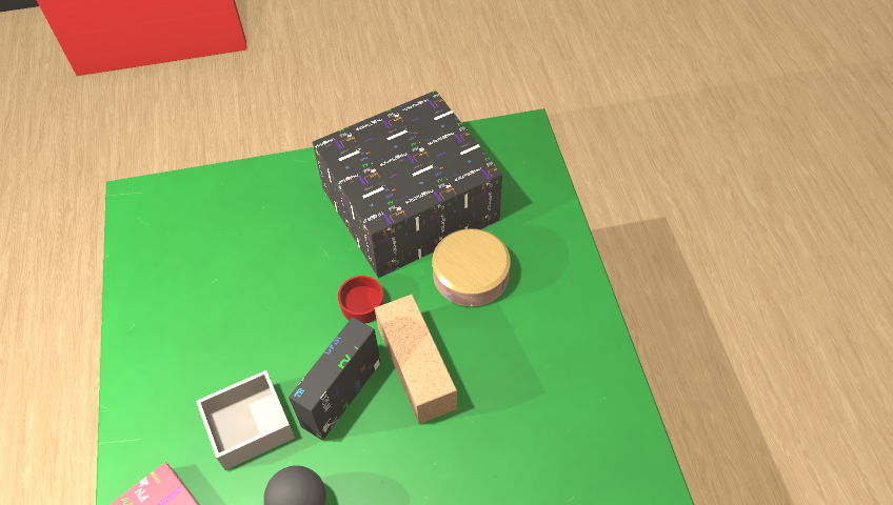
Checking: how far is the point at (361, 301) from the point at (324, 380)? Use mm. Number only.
146
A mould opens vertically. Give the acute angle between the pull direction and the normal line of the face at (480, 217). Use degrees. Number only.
90
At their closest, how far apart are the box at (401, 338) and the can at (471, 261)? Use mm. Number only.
38
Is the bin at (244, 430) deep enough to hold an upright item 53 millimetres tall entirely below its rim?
No.
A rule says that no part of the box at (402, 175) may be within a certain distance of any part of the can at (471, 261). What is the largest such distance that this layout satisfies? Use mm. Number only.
6
